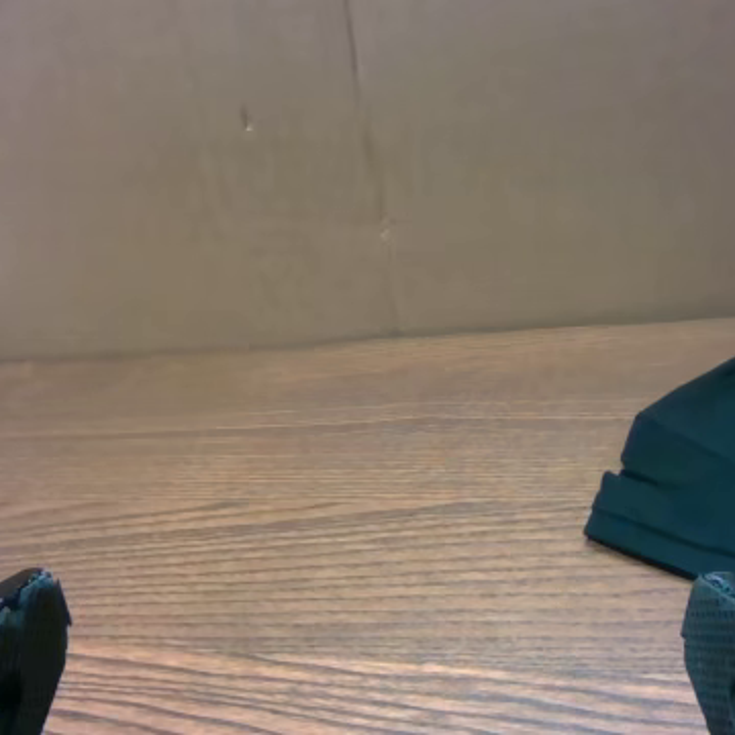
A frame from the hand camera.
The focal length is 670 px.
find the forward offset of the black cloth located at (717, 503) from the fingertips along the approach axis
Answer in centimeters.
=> 22.5
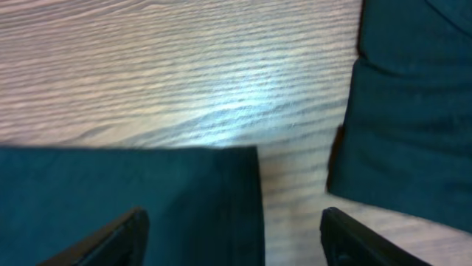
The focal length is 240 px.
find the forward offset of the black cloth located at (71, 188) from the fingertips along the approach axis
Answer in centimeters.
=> 6.1
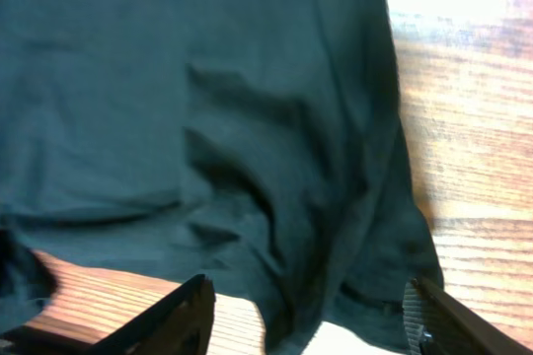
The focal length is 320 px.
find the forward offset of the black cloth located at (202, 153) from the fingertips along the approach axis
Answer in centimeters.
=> 10.9
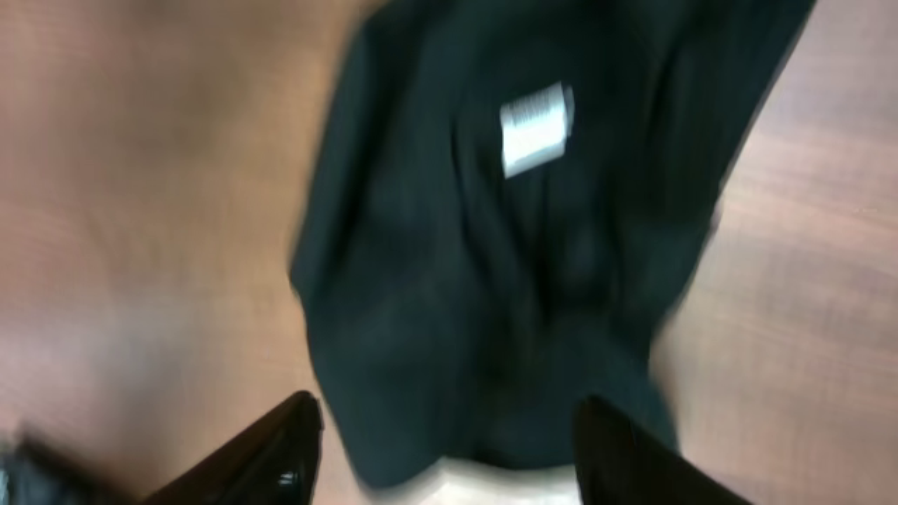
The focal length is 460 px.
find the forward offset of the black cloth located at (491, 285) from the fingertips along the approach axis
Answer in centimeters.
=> 14.8
